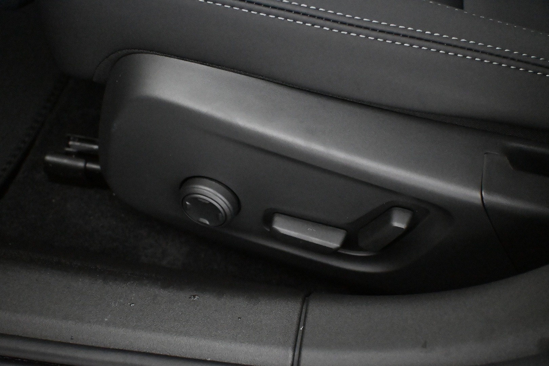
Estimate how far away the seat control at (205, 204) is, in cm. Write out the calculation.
Opposite edges: (181, 201), (238, 201)
Physical span ≈ 4.8 cm
Apparent span = 238 − 181 = 57 px
Focal length ≈ 620 px
Distance = focal length × physical span / apparent span = 620 × 4.8 / 57 = 52.2 cm
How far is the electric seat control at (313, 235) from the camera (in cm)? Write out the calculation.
Opposite edges: (270, 225), (342, 243)
Physical span ≈ 6.0 cm
Apparent span = √((342 − 270)² + (243 − 225)²) = 74 px
Distance = focal length × physical span / apparent span = 620 × 6.0 / 74 = 50.3 cm
